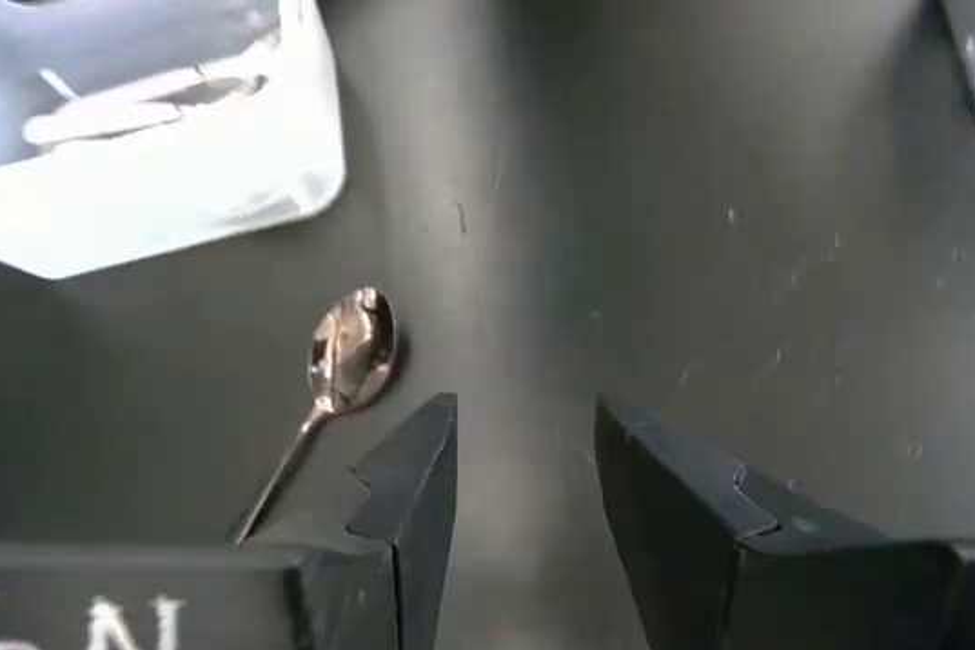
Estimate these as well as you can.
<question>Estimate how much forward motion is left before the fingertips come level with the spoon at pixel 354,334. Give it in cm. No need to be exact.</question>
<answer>approximately 13 centimetres</answer>
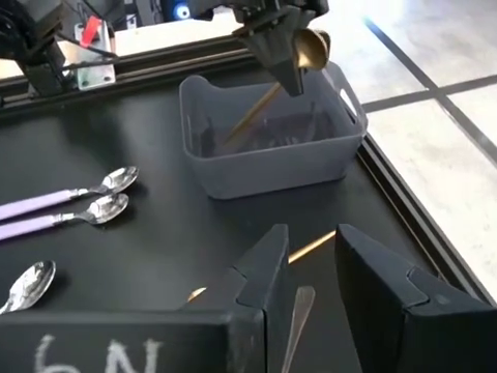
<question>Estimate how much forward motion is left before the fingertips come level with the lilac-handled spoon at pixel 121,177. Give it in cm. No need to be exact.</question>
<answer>approximately 27 centimetres</answer>
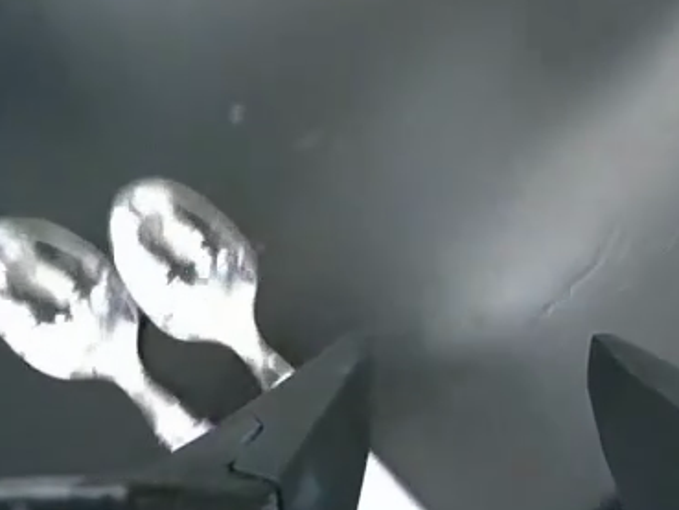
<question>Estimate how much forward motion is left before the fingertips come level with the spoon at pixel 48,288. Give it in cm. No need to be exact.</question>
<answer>approximately 6 centimetres</answer>
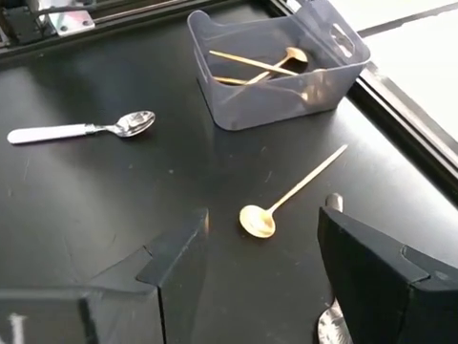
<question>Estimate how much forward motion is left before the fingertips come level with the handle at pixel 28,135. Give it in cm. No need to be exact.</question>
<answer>approximately 25 centimetres</answer>
